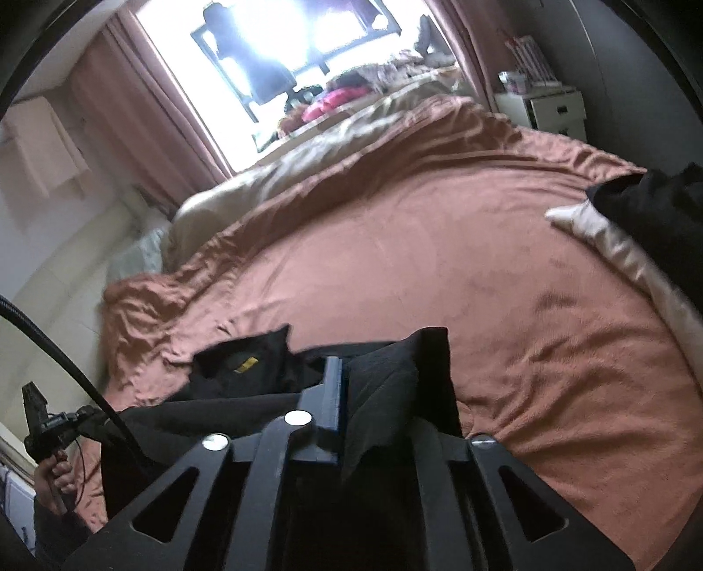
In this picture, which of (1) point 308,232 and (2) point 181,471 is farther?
(1) point 308,232

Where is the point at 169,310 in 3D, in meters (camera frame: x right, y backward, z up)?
(-0.656, -0.864, -0.068)

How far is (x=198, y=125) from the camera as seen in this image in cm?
118.5

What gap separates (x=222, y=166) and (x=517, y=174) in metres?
1.480

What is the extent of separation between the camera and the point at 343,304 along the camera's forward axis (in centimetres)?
46.6

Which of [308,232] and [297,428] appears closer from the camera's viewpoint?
[297,428]

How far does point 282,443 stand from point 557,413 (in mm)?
257

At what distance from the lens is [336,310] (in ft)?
1.519

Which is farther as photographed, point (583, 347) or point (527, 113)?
point (527, 113)

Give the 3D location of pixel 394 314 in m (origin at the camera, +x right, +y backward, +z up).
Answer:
(0.068, -0.403, -0.034)

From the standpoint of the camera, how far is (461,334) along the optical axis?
0.322 meters

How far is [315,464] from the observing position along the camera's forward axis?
2.68 inches

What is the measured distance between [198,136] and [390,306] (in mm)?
1508

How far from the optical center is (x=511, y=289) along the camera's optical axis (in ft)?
1.079

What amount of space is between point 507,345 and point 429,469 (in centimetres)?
26.9

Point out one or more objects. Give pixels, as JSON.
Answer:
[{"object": "black garment", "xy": [263, 382]}, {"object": "bright window", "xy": [317, 39]}]

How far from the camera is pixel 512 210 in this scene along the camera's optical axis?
0.435m

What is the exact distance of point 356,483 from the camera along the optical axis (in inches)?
2.73
